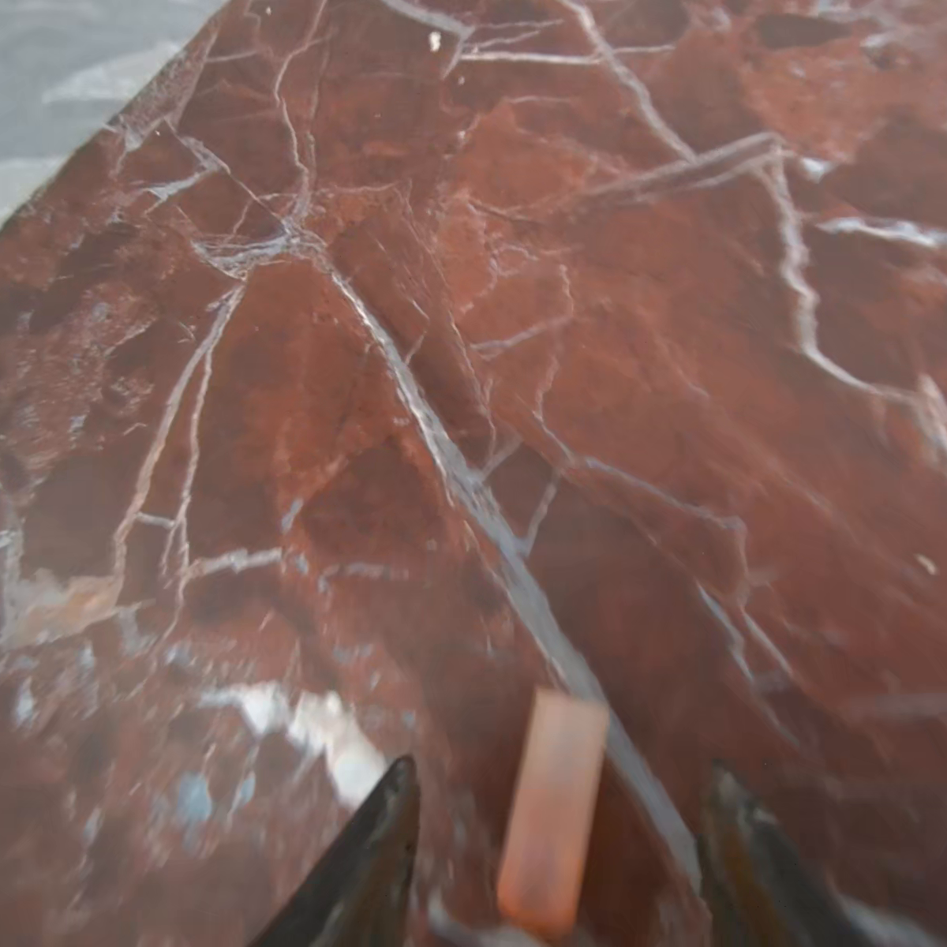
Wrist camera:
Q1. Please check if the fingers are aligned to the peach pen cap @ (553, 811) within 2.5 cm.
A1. Yes

